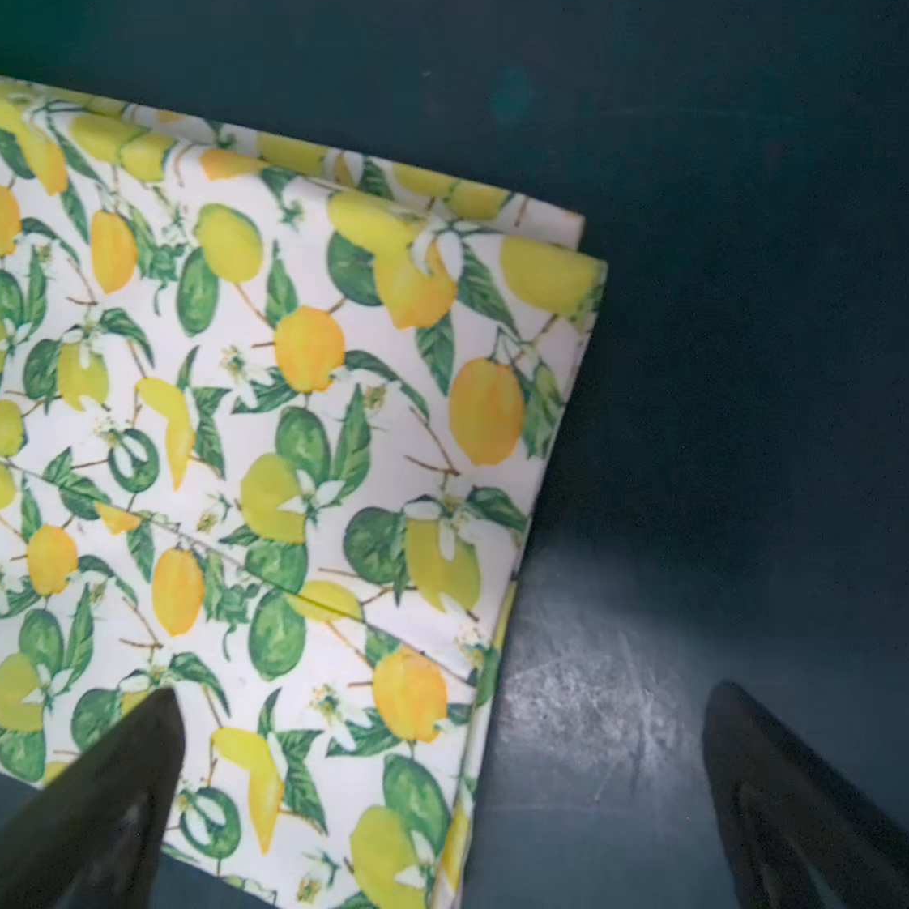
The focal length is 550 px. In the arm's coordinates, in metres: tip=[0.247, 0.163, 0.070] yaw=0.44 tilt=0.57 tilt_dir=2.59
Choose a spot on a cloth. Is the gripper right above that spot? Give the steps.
Cloth: pixel (140, 411)
Where the gripper would land: (485, 628)
Error right in the image ~ -0.103 m
Error up in the image ~ 0.051 m
Image right, in the arm's axes = (cos(yaw), sin(yaw)) = (cos(0.44), sin(0.44)) = (0.905, 0.426)
Image up, in the arm's axes = (-sin(yaw), cos(yaw)) = (-0.426, 0.905)
Move = error right * image right + error up * image up = -0.103 * (0.905, 0.426) + 0.051 * (-0.426, 0.905) = (-0.115, 0.002) m
New position = tip + move = (0.247, 0.163) + (-0.115, 0.002) = (0.132, 0.165) m
Distance to move = sqrt((-0.115)**2 + 0.002**2) = 0.115 m
Lined up (within 0.02 m)? 0.115 >= 0.02, so no
